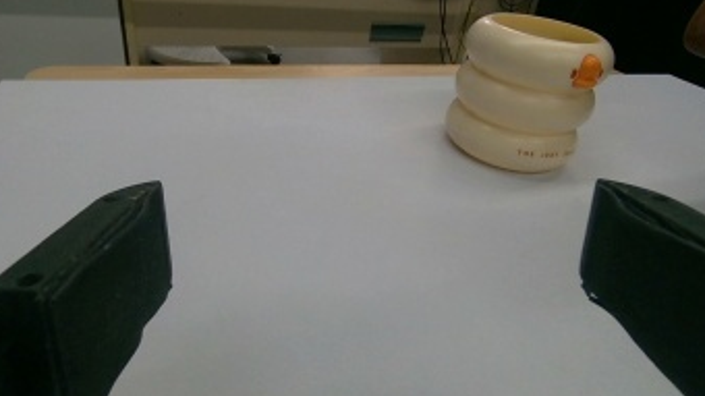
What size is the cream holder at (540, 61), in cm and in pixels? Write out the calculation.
Actual size: about 9.6 cm
Edges: (456, 75), (591, 110)
Size in the image = sqrt((591 - 456)^2 + (110 - 75)^2) = 139 px
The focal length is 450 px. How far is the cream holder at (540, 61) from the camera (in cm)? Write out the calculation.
Depth = focal length * actual size / size in the image = 450 * 9.6 / 139 = 31.1 cm
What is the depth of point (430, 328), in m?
0.204
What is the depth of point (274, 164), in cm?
30.8
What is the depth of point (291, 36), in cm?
151.1
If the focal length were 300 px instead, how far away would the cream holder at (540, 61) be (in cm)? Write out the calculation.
Depth = focal length * actual size / size in the image = 300 * 9.6 / 139 = 20.7 cm
